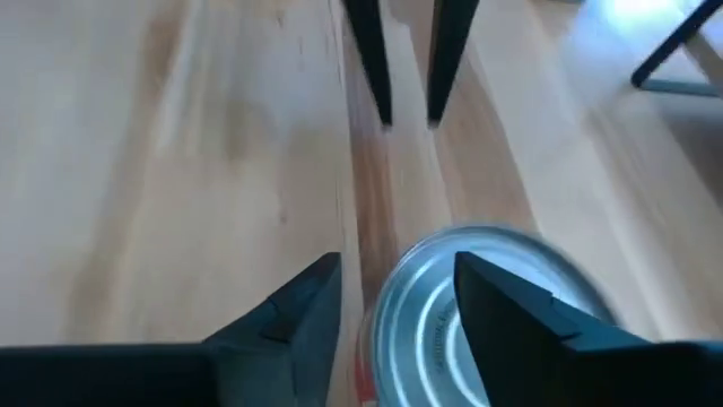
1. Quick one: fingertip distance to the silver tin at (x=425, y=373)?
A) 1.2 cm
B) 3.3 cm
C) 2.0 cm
B) 3.3 cm
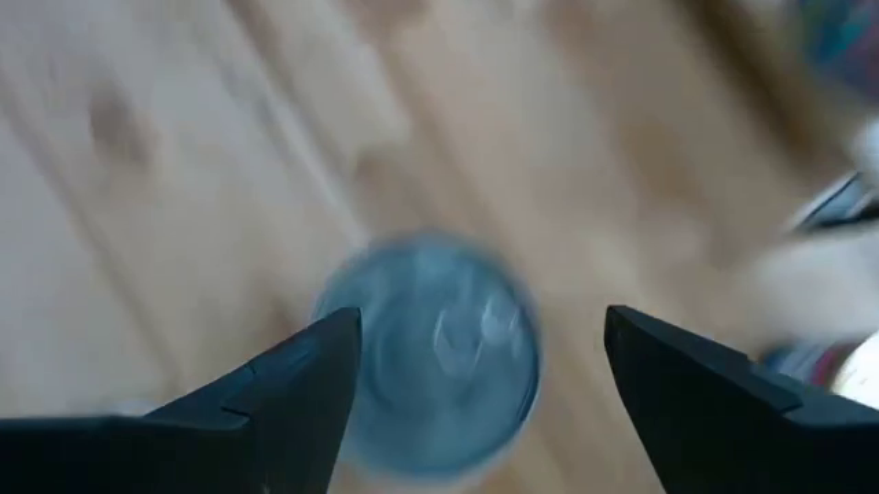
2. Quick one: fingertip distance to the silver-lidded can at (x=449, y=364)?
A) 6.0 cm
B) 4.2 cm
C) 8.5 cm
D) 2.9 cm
C) 8.5 cm
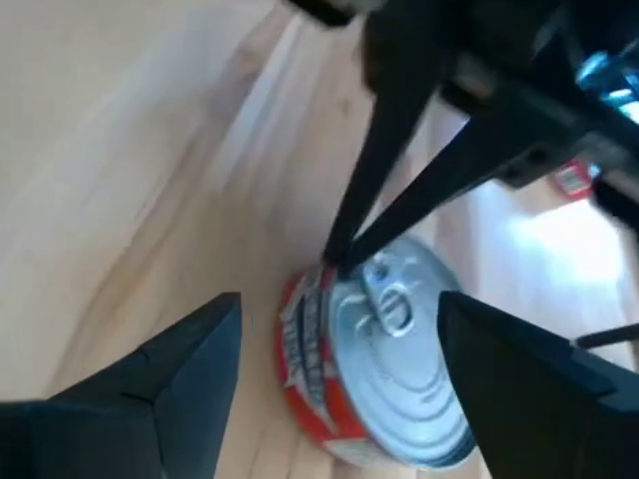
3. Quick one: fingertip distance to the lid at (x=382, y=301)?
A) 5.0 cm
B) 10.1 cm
A) 5.0 cm
